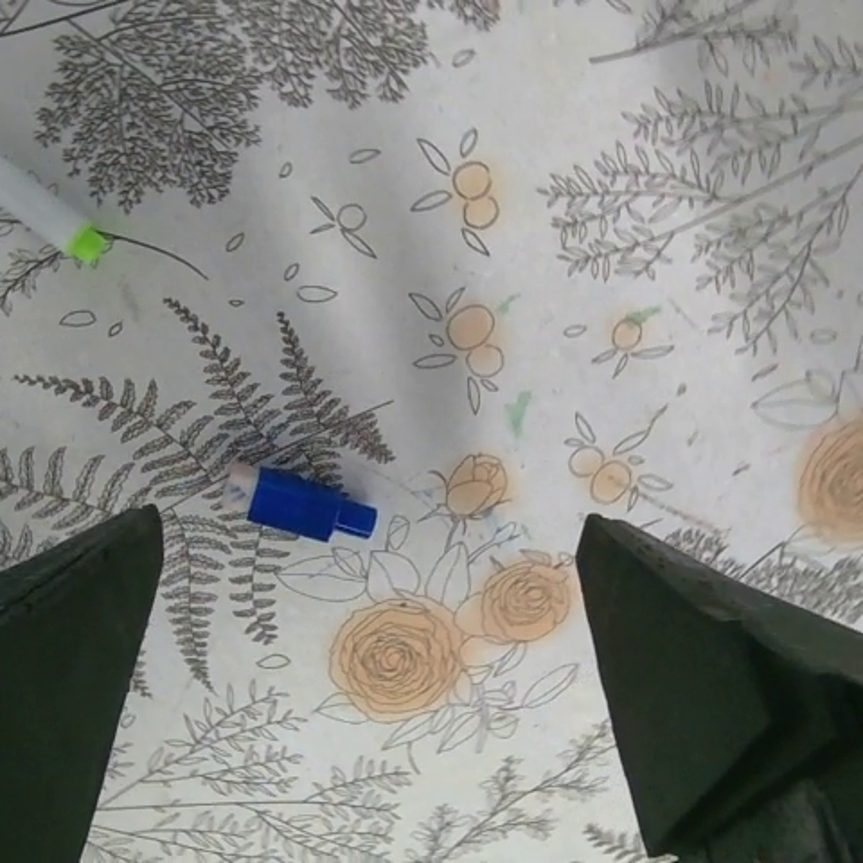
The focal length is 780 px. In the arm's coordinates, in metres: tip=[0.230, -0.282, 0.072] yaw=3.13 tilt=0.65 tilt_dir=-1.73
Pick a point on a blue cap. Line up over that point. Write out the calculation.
Blue cap: at (301, 507)
Spot straight below the gripper: (340, 456)
Gap right in the image ≈ -0.011 m
Gap up in the image ≈ -0.010 m
Image right, in the arm's axes = (cos(yaw), sin(yaw)) = (cos(3.13), sin(3.13)) = (-1.000, 0.012)
Image up, in the arm's axes = (-sin(yaw), cos(yaw)) = (-0.012, -1.000)
Move = gap right * image right + gap up * image up = -0.011 * (-1.000, 0.012) + (-0.010) * (-0.012, -1.000) = (0.011, 0.010) m
Goal = tip + move = (0.230, -0.282) + (0.011, 0.010) = (0.241, -0.272) m
Distance to move = sqrt(0.011^2 + 0.010^2) = 0.015 m
Already lined up (within 0.02 m)? 0.015 < 0.02, so yes
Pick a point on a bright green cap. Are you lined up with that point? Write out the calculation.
Bright green cap: at (83, 250)
Spot straight below the gripper: (340, 456)
Gap right in the image ≈ -0.062 m
Gap up in the image ≈ 0.053 m
Image right, in the arm's axes = (cos(yaw), sin(yaw)) = (cos(3.13), sin(3.13)) = (-1.000, 0.012)
Image up, in the arm's axes = (-sin(yaw), cos(yaw)) = (-0.012, -1.000)
Move = gap right * image right + gap up * image up = -0.062 * (-1.000, 0.012) + 0.053 * (-0.012, -1.000) = (0.061, -0.054) m
Goal = tip + move = (0.230, -0.282) + (0.061, -0.054) = (0.291, -0.336) m
Distance to move = sqrt(0.061^2 + (-0.054)^2) = 0.081 m
Lined up (within 0.02 m)? 0.081 >= 0.02, so no
